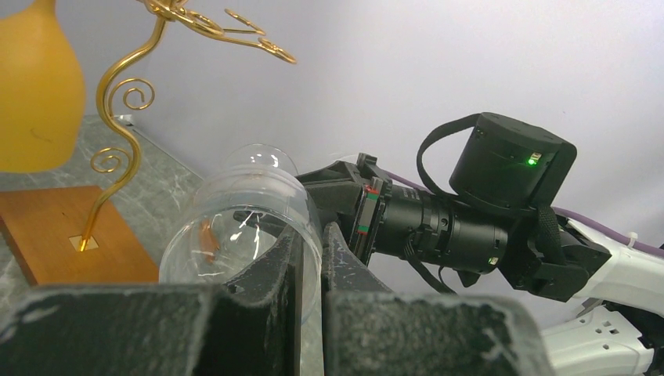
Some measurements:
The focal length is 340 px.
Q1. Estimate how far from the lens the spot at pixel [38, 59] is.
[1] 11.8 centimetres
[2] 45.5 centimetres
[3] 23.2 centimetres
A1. [3] 23.2 centimetres

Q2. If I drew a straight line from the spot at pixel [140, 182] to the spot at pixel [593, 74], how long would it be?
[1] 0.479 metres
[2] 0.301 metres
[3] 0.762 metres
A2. [3] 0.762 metres

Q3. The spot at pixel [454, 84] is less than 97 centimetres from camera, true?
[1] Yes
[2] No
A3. [1] Yes

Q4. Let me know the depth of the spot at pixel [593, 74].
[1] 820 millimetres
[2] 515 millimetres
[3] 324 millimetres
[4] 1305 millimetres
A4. [2] 515 millimetres

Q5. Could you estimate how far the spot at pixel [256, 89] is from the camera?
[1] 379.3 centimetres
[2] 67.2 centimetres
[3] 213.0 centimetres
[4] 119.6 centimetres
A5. [2] 67.2 centimetres

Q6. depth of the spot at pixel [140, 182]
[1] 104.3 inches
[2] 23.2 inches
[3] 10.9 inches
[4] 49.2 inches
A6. [2] 23.2 inches

